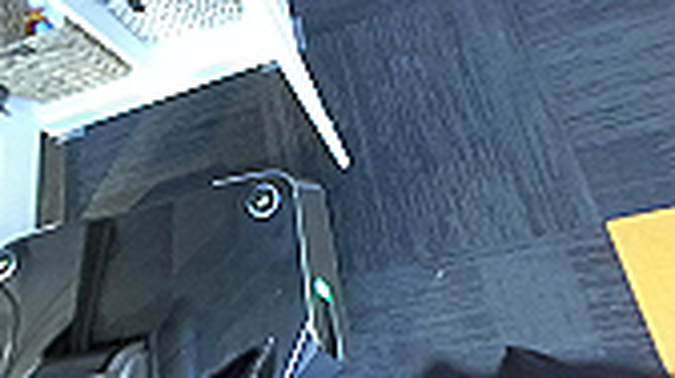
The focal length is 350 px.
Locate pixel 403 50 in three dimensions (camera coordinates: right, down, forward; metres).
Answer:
(0.192, -0.359, 0.887)

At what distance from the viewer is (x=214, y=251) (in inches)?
22.52

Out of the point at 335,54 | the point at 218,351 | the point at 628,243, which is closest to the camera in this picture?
the point at 218,351

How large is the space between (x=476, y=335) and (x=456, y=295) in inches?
3.34

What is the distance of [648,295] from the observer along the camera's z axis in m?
0.673

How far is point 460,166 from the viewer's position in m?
0.791

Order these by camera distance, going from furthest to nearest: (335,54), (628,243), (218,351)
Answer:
(335,54) > (628,243) > (218,351)

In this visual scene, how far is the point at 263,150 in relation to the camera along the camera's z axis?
2.998 feet

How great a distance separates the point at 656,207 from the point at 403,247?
0.503m

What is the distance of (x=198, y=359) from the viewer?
0.515 meters

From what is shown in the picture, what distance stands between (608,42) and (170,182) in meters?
1.116

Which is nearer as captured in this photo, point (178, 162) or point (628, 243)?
point (628, 243)

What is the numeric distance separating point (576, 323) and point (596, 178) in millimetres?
297

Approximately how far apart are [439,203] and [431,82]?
0.299m

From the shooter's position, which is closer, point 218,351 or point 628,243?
point 218,351

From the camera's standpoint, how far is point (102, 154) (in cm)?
102.6

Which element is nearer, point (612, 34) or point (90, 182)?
point (612, 34)

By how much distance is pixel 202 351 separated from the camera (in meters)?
0.518

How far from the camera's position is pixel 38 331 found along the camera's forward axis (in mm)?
602

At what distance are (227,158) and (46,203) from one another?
0.586 metres

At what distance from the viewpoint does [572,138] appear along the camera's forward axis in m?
0.756

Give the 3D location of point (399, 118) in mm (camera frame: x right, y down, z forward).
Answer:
(174, -178, 849)

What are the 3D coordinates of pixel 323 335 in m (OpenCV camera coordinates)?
(-0.007, 0.215, 0.524)
